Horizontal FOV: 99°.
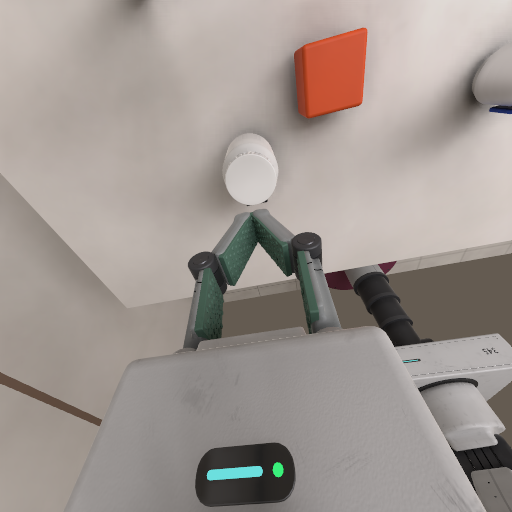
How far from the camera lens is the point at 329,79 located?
21.5 cm

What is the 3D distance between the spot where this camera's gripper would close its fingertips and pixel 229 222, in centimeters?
21.8

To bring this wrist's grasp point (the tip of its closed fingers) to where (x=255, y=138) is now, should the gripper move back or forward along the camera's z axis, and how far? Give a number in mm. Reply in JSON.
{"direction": "forward", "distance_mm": 100}

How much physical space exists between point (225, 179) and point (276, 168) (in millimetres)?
61

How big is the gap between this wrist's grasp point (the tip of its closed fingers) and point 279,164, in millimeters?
195

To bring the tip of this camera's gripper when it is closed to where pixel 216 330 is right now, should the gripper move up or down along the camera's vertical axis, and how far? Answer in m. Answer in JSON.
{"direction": "down", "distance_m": 0.053}

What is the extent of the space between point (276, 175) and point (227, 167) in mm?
60

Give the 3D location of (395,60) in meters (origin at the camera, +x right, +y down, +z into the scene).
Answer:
(0.158, -0.221, 0.246)

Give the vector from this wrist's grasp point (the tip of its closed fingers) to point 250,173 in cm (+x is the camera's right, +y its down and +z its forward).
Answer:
(-0.5, -6.9, 7.3)

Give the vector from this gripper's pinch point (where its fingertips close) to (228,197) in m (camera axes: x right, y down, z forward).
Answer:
(-0.042, -0.073, 0.183)

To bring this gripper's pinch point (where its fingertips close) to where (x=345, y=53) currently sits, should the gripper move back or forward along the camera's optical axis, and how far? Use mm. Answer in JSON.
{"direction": "forward", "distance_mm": 47}

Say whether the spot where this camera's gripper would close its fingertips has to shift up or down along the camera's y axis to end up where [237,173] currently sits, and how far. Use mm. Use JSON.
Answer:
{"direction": "up", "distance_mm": 69}

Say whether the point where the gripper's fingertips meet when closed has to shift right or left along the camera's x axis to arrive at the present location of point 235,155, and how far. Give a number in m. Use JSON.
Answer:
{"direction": "left", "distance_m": 0.021}

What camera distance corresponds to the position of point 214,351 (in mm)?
62

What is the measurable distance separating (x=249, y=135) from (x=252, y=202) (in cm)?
8.9

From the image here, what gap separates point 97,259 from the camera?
16.01 inches

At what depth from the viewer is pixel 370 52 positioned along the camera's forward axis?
9.49 inches

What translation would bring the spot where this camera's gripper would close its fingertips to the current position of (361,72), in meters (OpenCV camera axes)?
(0.104, -0.161, 0.055)

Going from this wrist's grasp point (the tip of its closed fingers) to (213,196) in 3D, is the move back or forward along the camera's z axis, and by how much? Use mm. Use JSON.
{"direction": "forward", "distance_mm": 181}

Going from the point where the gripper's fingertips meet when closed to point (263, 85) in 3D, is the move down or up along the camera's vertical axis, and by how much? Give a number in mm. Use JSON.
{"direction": "up", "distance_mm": 182}
